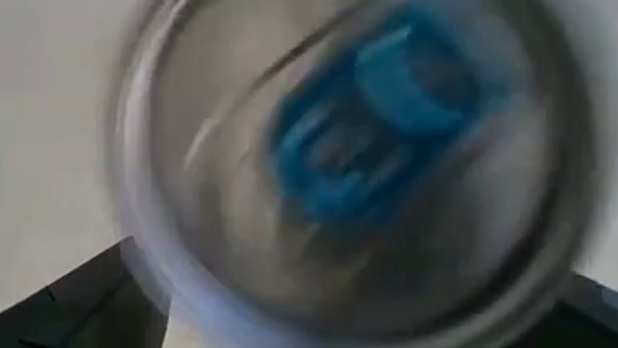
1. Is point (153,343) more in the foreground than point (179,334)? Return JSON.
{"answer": true}
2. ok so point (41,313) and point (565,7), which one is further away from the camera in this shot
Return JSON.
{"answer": "point (565,7)"}
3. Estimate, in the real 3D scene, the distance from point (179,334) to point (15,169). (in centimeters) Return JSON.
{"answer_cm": 9.3}
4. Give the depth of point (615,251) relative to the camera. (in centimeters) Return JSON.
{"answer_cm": 20.2}
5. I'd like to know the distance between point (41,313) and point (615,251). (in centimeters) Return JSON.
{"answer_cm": 19.8}
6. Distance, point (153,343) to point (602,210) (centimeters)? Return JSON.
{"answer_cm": 17.0}
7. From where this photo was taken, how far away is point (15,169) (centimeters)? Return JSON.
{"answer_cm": 19.8}
